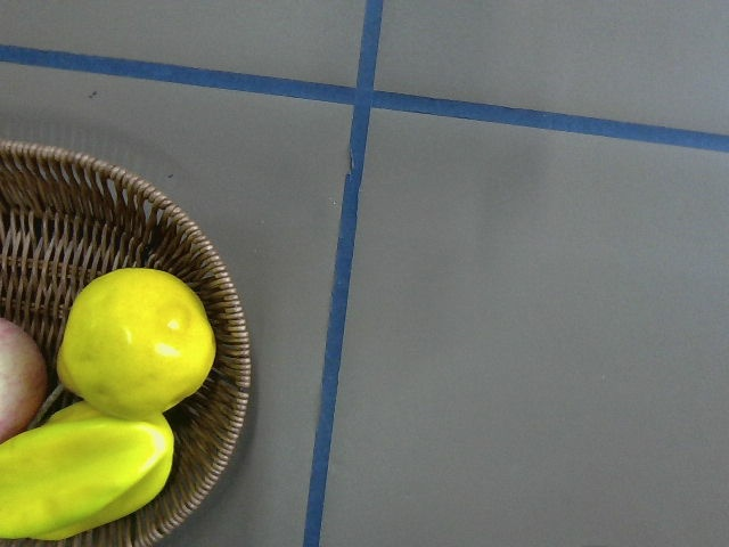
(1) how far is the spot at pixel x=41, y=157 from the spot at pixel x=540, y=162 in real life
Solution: The distance of the spot at pixel x=540, y=162 from the spot at pixel x=41, y=157 is about 27.6 centimeters.
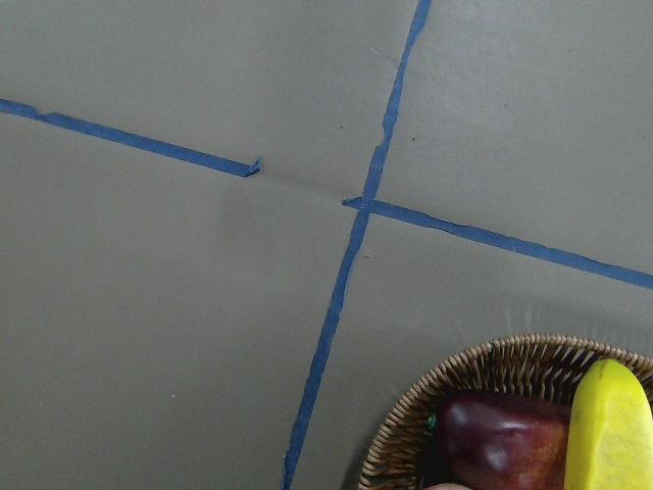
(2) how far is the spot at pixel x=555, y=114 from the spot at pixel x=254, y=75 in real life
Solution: The distance of the spot at pixel x=254, y=75 from the spot at pixel x=555, y=114 is about 22.9 centimeters.
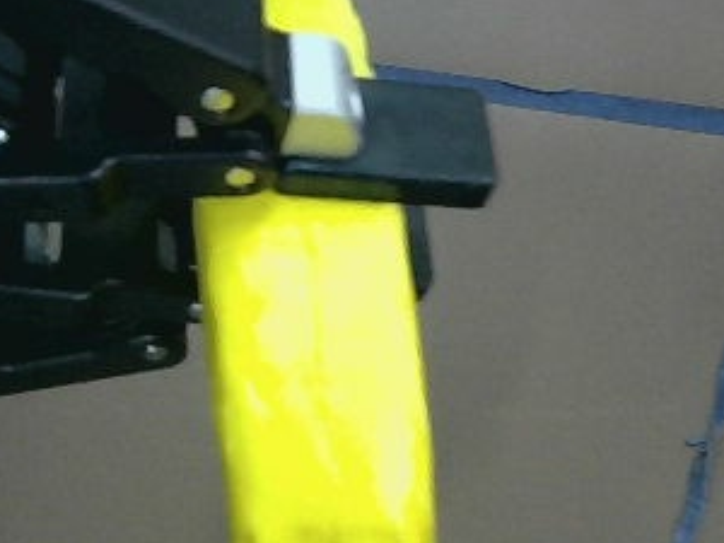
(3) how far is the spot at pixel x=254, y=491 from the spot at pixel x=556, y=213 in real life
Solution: The distance of the spot at pixel x=556, y=213 from the spot at pixel x=254, y=491 is about 25.2 centimeters.
